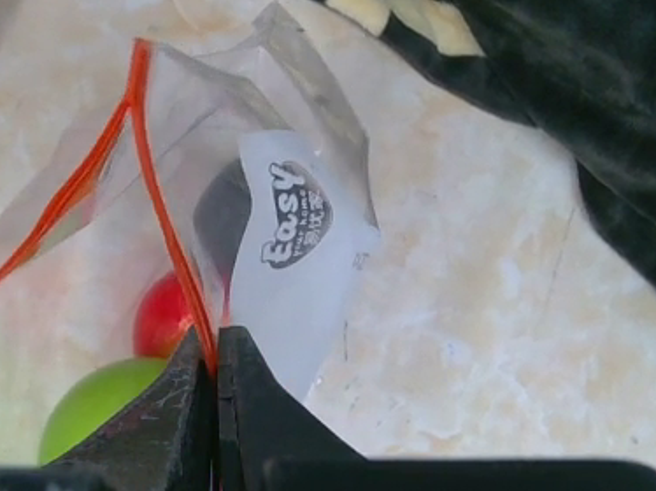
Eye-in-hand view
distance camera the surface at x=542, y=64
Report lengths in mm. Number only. 377
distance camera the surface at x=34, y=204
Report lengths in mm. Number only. 357
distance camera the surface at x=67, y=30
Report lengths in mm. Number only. 362
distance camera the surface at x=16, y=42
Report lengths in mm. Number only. 354
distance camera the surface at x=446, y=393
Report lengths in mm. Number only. 428
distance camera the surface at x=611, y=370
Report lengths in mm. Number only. 460
